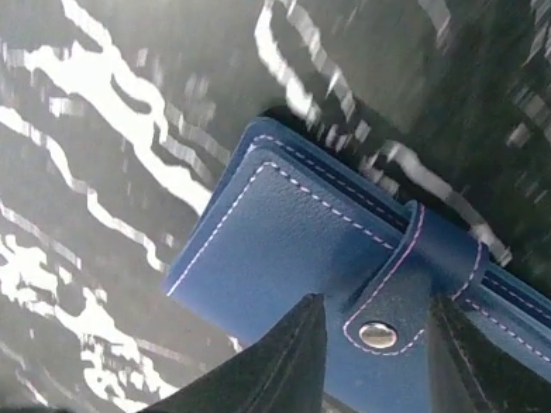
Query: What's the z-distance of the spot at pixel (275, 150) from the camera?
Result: Looks like 0.143 meters.
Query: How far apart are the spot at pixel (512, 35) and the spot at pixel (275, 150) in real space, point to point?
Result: That's roughly 0.058 meters.
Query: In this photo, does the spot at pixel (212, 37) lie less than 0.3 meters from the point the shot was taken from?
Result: Yes.
